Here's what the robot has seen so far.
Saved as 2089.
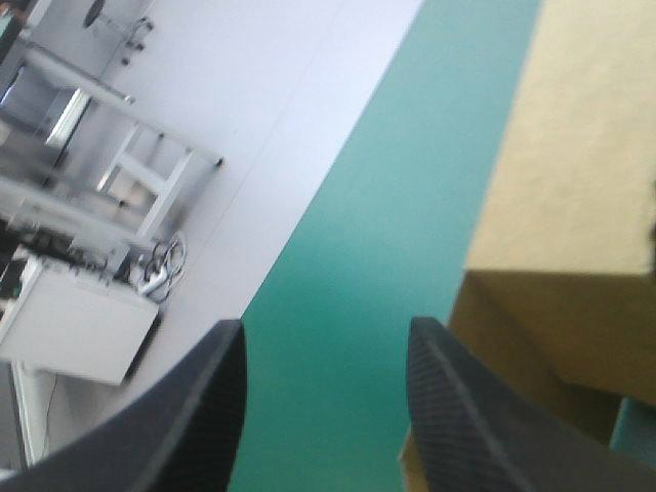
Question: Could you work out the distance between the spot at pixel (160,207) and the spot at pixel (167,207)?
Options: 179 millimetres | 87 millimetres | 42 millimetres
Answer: 42 millimetres

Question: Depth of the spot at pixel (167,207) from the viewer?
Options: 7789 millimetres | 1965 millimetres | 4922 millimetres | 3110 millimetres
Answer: 3110 millimetres

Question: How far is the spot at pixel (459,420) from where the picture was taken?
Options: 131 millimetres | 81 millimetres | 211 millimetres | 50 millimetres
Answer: 81 millimetres

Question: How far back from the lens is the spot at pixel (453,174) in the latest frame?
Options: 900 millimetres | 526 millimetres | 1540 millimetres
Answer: 526 millimetres

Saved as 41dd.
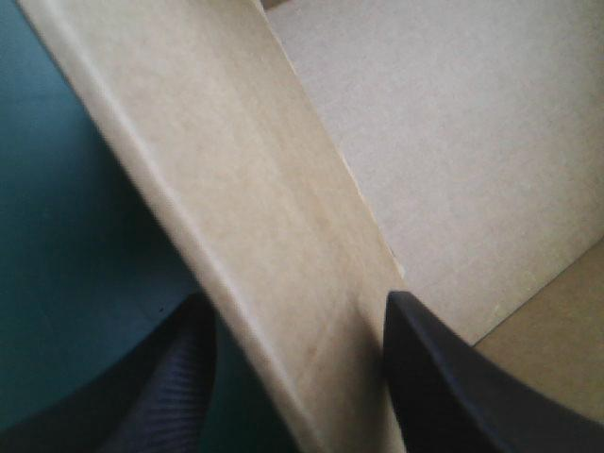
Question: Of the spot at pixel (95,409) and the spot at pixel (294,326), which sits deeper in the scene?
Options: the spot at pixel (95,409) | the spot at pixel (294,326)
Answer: the spot at pixel (294,326)

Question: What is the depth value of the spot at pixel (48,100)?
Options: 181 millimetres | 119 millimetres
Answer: 181 millimetres

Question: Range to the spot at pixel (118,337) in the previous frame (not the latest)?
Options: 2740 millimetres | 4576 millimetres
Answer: 2740 millimetres

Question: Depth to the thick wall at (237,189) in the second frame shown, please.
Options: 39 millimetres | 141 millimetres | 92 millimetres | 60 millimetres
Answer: 92 millimetres

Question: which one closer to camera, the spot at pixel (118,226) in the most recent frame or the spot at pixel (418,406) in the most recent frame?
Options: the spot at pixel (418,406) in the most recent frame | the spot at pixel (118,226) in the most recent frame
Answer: the spot at pixel (418,406) in the most recent frame

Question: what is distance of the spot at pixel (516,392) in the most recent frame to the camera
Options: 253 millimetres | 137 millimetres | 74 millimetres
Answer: 74 millimetres

